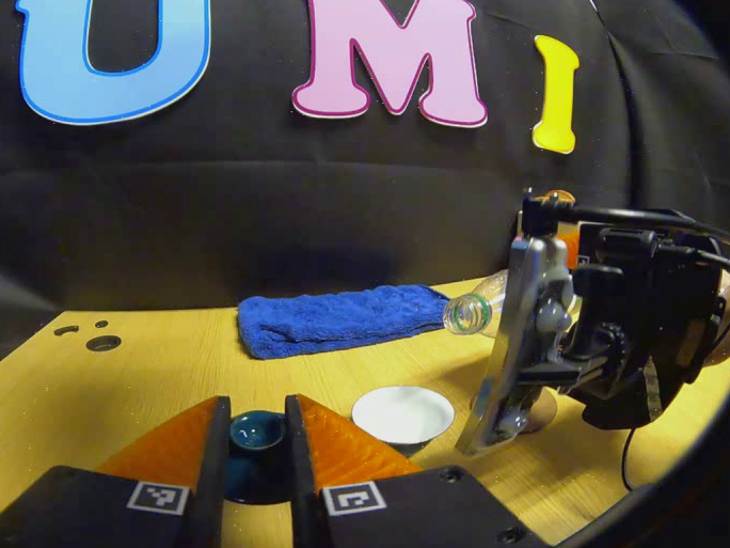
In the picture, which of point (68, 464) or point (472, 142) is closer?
point (68, 464)

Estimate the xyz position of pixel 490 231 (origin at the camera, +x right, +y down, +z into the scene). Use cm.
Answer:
(25.1, -8.5, 63.7)

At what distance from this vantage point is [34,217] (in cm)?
30.7

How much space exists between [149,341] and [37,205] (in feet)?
0.934

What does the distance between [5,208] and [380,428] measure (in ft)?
1.874

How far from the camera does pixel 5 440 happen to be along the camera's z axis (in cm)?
14.0

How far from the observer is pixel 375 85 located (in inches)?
16.62

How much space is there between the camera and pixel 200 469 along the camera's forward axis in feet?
0.261

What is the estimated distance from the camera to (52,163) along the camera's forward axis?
28.6 centimetres

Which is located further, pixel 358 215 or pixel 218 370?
pixel 358 215

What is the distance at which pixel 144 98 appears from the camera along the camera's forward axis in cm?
29.6

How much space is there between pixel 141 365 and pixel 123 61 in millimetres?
443

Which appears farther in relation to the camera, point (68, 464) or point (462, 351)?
point (462, 351)

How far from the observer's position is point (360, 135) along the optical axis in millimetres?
448

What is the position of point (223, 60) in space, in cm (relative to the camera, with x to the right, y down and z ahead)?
(-15.5, -30.8, 32.5)

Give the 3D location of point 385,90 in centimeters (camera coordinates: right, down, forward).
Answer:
(5.0, -29.1, 42.9)

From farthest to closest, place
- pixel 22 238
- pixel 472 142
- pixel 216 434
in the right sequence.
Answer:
1. pixel 472 142
2. pixel 22 238
3. pixel 216 434

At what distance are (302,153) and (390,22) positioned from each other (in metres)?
0.278

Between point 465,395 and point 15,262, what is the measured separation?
0.665 metres

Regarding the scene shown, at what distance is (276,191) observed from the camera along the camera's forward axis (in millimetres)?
442

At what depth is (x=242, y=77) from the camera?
1.138 feet

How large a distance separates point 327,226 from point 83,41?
1.514 ft

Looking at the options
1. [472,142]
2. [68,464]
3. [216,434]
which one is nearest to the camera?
[216,434]
